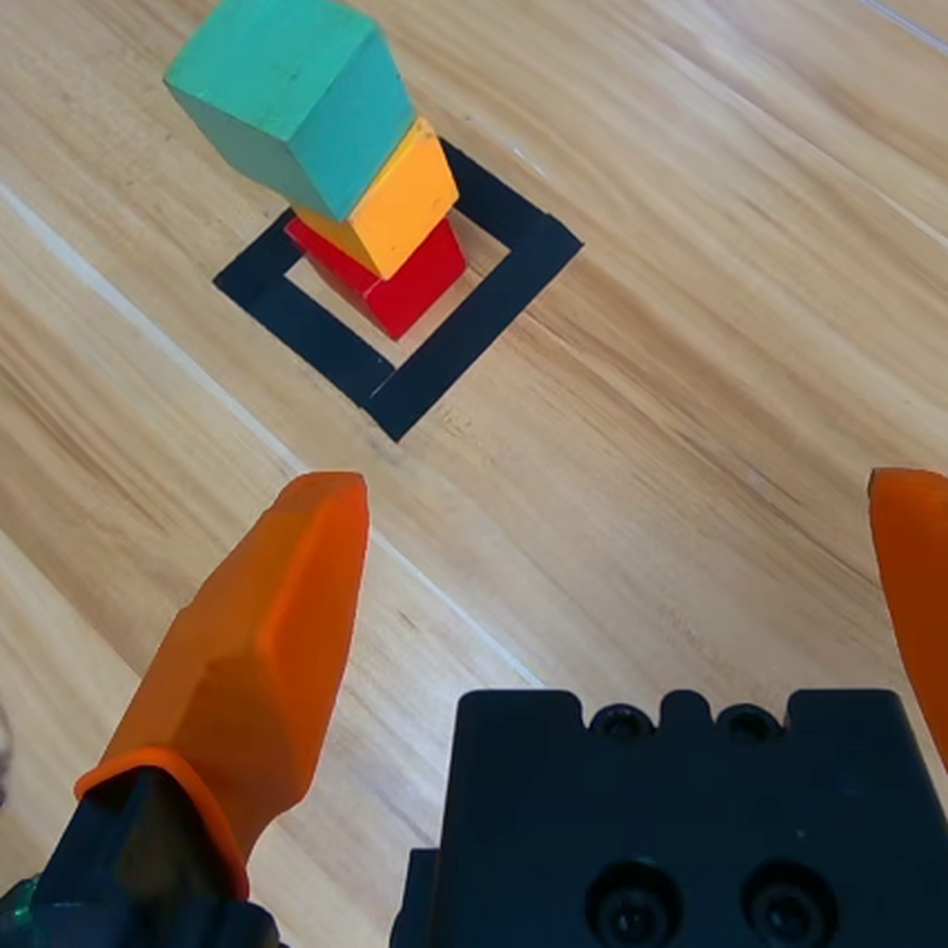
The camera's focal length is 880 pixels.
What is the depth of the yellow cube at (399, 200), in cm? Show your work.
True size ≈ 4.4 cm
Endpoints: (334, 245), (448, 167)
Size in the image = √((448 - 334)² + (245 - 167)²) = 138 px
Distance from the camera = focal length × true size / size in the image = 880 × 4.4 / 138 = 28.1 cm
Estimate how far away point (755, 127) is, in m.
0.338
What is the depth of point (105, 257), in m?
0.343
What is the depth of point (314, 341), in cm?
32.8
